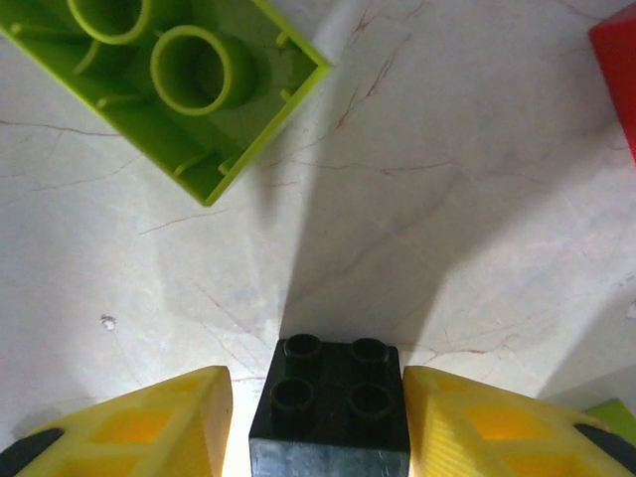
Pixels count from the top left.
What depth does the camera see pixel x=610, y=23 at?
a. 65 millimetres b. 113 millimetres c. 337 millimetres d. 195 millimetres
a
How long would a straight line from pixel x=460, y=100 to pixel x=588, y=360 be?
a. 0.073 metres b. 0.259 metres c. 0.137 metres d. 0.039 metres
a
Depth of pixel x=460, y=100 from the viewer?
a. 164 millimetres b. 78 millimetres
b
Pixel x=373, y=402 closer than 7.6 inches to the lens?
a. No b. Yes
b
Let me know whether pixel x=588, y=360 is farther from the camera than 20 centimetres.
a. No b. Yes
a
